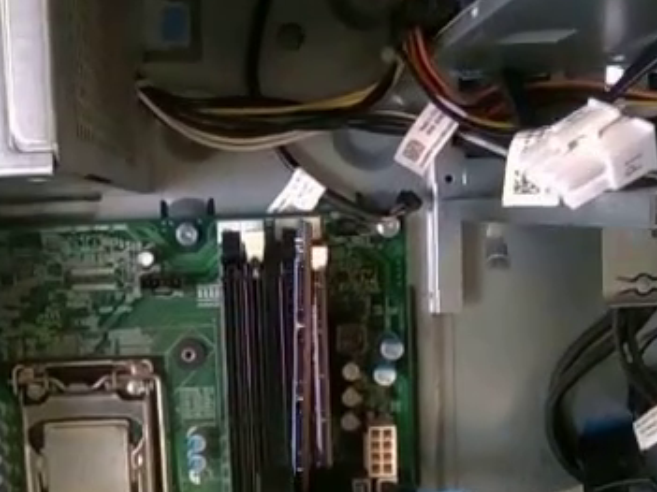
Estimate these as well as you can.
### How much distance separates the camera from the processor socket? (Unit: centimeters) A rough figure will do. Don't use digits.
Twenty-six centimetres

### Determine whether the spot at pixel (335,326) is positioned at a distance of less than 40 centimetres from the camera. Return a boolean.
True

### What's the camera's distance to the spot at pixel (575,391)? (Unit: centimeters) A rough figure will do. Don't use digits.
Thirty centimetres

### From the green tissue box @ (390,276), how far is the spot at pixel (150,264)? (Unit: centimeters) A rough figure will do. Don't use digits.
Green tissue box not visible

